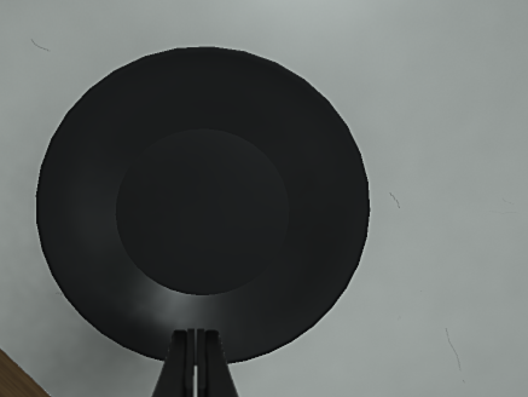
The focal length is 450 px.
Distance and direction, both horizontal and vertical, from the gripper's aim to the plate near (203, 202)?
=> 0.1 inches to the right, then 0.4 inches up
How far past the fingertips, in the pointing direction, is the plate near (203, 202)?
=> ~4.5 inches
